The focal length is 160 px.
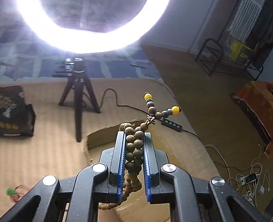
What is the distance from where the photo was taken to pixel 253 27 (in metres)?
1.476

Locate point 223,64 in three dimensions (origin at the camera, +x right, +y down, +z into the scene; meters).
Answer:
(1.333, -0.688, 2.109)

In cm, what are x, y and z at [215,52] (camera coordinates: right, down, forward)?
(95.9, -68.2, 165.7)

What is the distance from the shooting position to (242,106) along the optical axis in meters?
1.403

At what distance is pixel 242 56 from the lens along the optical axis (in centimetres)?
173.6

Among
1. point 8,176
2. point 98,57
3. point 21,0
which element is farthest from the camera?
point 98,57

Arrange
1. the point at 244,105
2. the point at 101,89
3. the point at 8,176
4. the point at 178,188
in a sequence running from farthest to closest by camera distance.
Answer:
the point at 244,105 → the point at 101,89 → the point at 8,176 → the point at 178,188

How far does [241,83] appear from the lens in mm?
1945

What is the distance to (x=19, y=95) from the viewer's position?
0.846 feet

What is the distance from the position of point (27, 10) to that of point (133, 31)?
19.3 centimetres

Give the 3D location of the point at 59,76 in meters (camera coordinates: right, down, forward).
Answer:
(-0.280, -0.121, 0.522)

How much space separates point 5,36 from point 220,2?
2.249 metres

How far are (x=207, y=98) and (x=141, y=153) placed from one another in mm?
1387

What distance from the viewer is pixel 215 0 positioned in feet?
4.805

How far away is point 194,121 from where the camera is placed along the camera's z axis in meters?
1.092

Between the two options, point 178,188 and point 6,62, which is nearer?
point 178,188

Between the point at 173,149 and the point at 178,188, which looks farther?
the point at 173,149

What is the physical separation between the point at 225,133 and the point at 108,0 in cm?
119.6

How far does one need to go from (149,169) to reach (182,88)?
1.334 m

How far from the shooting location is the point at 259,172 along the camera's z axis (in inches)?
34.06

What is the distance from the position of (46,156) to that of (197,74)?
5.409 ft

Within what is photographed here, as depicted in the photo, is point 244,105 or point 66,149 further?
point 244,105

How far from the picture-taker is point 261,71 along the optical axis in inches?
86.29
